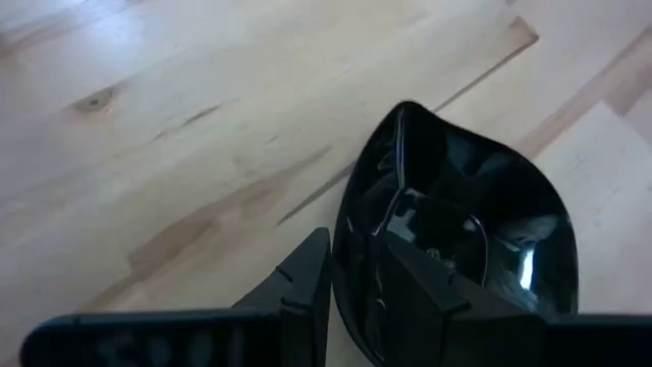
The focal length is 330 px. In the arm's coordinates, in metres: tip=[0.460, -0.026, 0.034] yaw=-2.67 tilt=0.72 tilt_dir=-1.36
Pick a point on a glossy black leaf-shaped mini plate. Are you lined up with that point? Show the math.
Glossy black leaf-shaped mini plate: at (458, 229)
Where the gripper would land if it went straight down: (359, 243)
Offset right in the image ≈ 0.038 m
Offset up in the image ≈ 0.006 m
Image right, in the arm's axes = (cos(yaw), sin(yaw)) = (cos(-2.67), sin(-2.67)) = (-0.891, -0.454)
Image up, in the arm's axes = (-sin(yaw), cos(yaw)) = (0.454, -0.891)
Move = offset right * image right + offset up * image up = 0.038 * (-0.891, -0.454) + 0.006 * (0.454, -0.891) = (-0.031, -0.023) m
Goal = tip + move = (0.460, -0.026) + (-0.031, -0.023) = (0.429, -0.049) m
Distance to move = sqrt((-0.031)^2 + (-0.023)^2) = 0.039 m
Lined up (within 0.02 m)? 0.039 >= 0.02, so no
